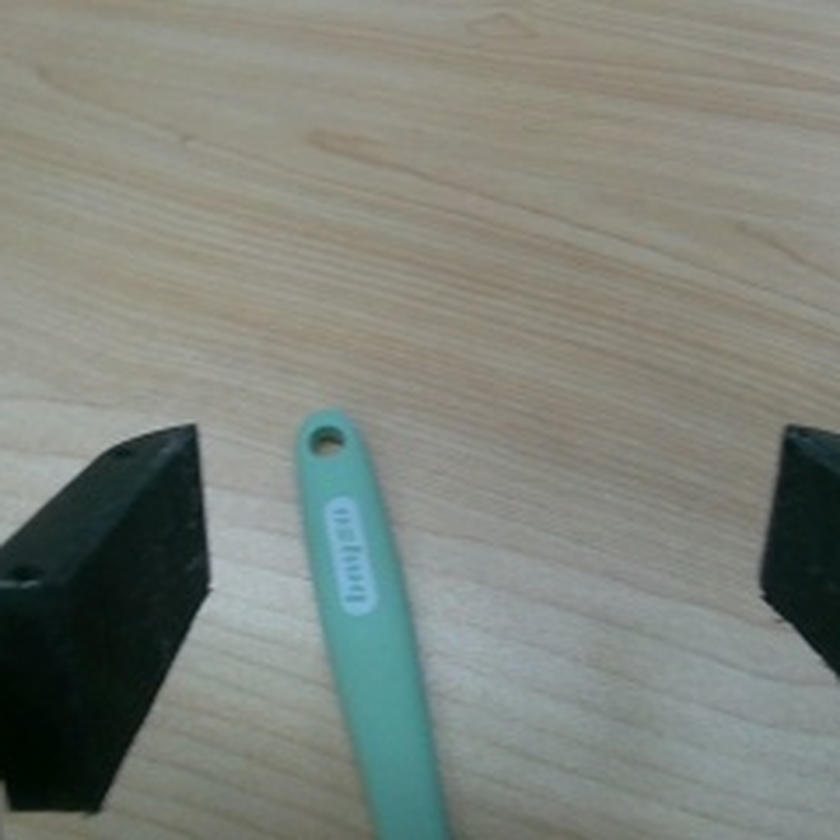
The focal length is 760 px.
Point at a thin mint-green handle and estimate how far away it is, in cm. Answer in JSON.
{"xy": [348, 533], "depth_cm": 15.3}
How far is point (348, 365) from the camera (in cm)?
18.1
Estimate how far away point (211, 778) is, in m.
0.14
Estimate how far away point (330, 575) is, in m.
0.15
